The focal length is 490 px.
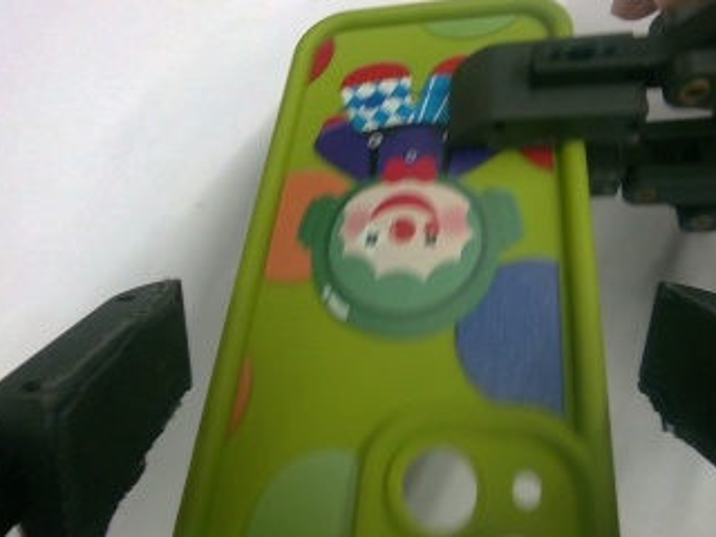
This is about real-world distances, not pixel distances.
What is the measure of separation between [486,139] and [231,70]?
0.464ft

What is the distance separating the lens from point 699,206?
0.125 metres

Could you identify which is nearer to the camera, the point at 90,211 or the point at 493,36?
the point at 493,36

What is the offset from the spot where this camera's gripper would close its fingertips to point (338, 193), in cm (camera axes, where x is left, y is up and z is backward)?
(1.7, 2.6, -0.5)

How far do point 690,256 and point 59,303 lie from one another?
234 millimetres

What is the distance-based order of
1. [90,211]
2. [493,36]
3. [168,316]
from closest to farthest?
1. [168,316]
2. [493,36]
3. [90,211]

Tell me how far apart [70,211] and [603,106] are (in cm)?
17.8

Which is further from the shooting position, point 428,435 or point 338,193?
point 338,193

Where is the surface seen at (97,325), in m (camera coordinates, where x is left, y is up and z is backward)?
(0.038, -0.008, -0.072)

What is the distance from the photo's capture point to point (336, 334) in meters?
0.103

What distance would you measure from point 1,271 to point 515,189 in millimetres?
175

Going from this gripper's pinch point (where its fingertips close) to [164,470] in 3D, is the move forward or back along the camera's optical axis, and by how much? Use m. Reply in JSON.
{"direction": "forward", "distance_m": 0.037}

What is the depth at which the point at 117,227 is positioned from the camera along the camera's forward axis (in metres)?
0.180

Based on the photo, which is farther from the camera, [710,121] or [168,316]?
[710,121]

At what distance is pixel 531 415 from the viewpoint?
8.7 centimetres

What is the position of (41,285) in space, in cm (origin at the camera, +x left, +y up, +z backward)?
(11.0, -0.6, -17.1)

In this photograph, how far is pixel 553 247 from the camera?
0.097 m

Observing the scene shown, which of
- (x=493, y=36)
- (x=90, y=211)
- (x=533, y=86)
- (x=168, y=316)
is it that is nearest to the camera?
(x=168, y=316)

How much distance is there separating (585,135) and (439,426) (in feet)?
0.225

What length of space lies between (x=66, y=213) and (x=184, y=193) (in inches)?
1.70

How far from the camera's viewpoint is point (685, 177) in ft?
0.386

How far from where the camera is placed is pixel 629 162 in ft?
0.396

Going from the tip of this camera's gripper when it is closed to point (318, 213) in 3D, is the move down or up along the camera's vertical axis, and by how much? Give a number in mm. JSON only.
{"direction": "up", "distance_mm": 21}

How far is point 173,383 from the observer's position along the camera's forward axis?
84mm

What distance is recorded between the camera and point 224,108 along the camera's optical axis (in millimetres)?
202

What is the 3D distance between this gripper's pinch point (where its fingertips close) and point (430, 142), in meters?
0.039

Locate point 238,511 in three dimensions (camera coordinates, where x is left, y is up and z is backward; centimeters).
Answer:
(2.2, -4.6, -9.1)
